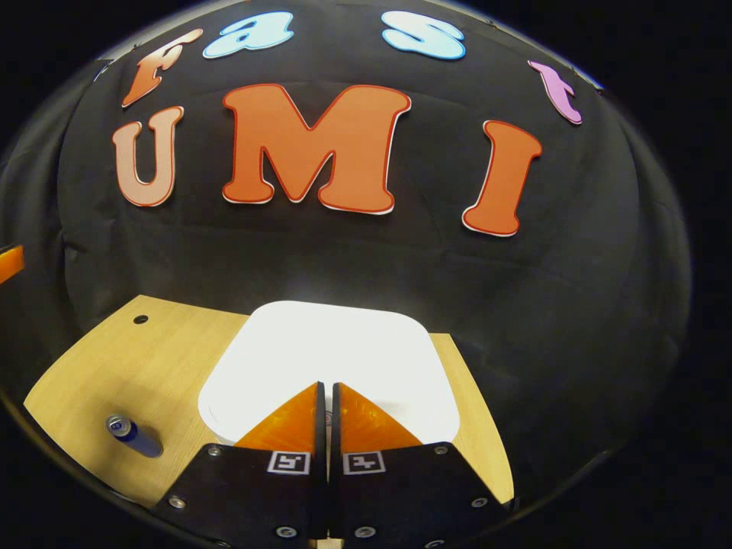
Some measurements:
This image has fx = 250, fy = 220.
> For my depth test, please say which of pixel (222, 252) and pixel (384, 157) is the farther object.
Pixel (222, 252)
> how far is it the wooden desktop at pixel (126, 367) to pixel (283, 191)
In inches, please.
24.7 inches
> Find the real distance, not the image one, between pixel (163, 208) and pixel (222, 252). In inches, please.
8.7 inches
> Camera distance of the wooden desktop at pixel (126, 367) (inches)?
13.2 inches
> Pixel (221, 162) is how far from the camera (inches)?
15.5 inches
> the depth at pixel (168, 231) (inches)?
18.9 inches
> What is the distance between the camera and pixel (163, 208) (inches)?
17.4 inches
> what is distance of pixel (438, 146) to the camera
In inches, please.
15.3 inches
